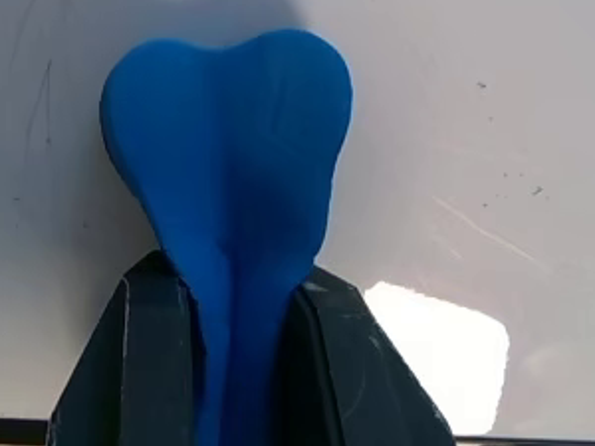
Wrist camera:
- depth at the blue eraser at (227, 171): 0.109 metres
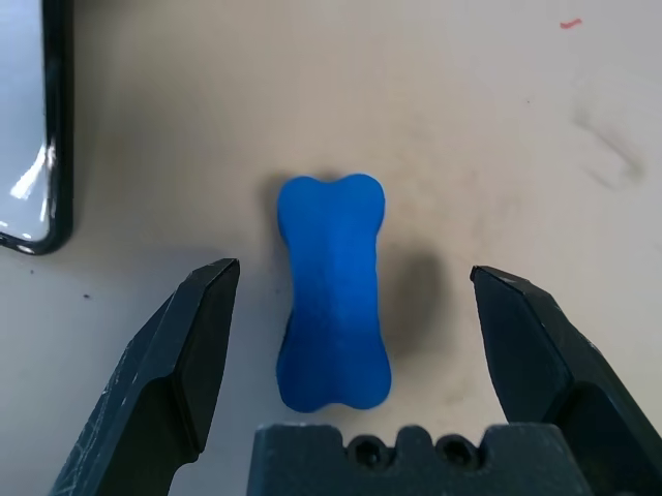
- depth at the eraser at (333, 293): 0.115 metres
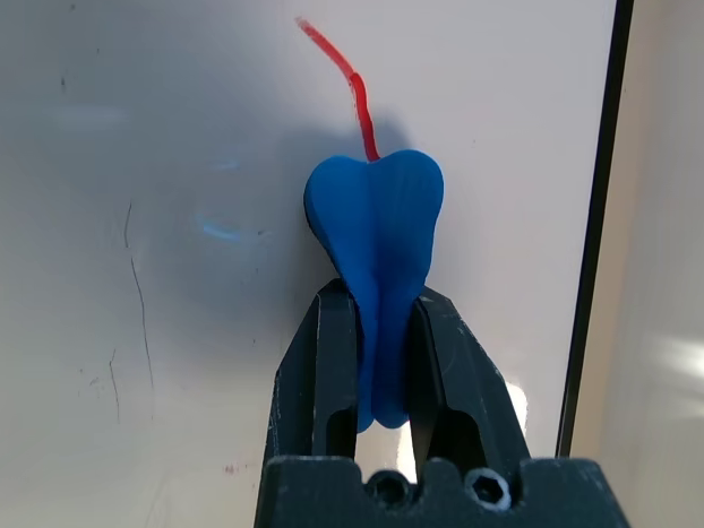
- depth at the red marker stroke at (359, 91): 0.141 metres
